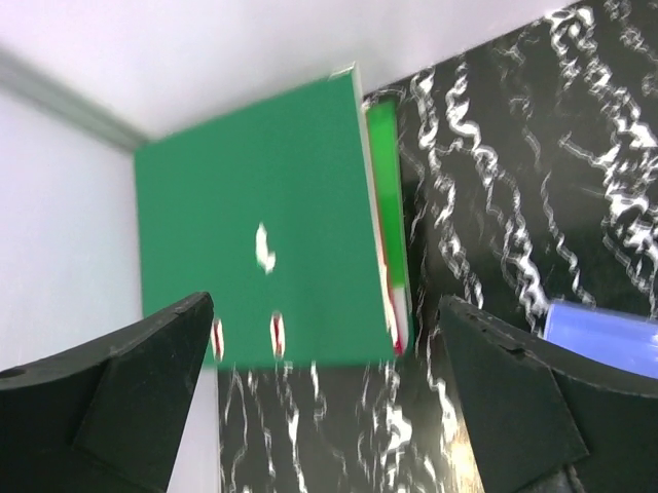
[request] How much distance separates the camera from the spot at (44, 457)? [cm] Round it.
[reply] Somewhere near 7cm.
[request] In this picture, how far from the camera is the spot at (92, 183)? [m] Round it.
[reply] The depth is 0.47m.
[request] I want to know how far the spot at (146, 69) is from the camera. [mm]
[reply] 444mm.
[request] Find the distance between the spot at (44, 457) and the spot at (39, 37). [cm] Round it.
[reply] I'd say 47cm.
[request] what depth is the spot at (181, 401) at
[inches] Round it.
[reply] Estimated at 5in.
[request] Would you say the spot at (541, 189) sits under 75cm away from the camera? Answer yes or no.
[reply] yes
